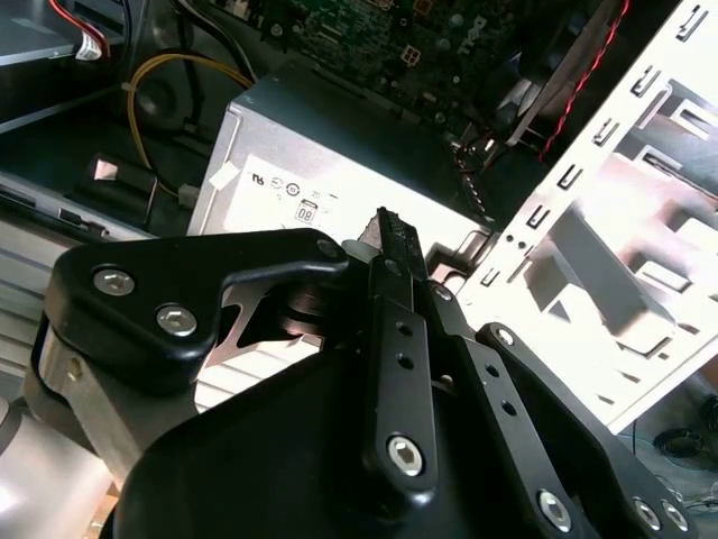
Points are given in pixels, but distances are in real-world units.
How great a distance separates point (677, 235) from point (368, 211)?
320mm

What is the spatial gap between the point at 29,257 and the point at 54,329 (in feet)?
0.638

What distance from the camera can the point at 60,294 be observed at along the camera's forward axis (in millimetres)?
73

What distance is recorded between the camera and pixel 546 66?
0.207 metres

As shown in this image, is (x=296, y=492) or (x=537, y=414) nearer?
(x=296, y=492)

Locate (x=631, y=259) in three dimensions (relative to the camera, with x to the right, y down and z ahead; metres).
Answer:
(0.248, -0.006, 0.400)

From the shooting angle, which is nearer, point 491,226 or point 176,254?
point 176,254

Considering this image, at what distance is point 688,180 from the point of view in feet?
1.168

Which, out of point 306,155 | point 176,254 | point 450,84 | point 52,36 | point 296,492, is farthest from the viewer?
point 450,84

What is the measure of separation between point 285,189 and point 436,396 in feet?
0.488

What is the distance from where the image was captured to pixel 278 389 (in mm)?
77

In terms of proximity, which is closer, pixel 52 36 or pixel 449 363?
pixel 449 363

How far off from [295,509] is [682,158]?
411 mm

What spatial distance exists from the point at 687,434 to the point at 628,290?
197.5 cm

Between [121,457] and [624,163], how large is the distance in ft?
1.301

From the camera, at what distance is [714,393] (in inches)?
64.47

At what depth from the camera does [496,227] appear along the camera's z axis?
222mm

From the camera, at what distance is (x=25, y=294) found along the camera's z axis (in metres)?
0.394

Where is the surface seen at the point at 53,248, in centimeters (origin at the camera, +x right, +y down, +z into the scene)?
(-15.4, -0.9, 22.2)

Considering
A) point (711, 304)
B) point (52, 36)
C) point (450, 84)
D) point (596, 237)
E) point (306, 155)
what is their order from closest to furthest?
point (306, 155) < point (52, 36) < point (450, 84) < point (596, 237) < point (711, 304)

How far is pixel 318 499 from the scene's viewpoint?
2.44 inches

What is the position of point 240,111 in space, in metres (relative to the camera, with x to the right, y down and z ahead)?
(-0.052, -0.068, 0.197)

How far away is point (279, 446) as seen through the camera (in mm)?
67
